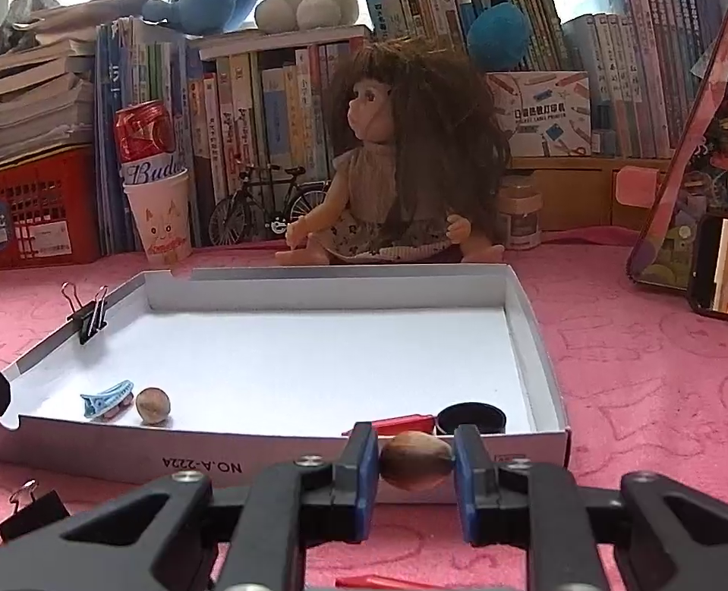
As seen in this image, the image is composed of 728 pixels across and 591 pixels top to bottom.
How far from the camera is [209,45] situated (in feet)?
2.03

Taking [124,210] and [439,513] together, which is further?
[124,210]

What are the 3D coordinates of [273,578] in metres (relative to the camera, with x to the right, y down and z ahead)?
(-0.011, 0.034, 0.062)

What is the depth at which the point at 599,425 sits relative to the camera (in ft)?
0.86

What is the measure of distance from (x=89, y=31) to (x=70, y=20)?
0.151ft

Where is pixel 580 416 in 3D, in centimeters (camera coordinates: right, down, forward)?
(11.1, 6.2, 27.2)

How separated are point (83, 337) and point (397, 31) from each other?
0.49m

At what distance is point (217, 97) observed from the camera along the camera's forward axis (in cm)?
64.3

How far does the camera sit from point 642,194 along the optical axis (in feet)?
1.47

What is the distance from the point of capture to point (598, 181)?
579 mm

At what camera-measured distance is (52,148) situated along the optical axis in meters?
0.61

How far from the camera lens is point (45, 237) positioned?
2.177ft

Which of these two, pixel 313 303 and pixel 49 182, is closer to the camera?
pixel 313 303

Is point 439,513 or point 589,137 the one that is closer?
point 439,513

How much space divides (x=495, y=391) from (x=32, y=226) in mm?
647

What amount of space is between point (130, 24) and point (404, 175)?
398mm

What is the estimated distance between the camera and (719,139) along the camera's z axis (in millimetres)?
368
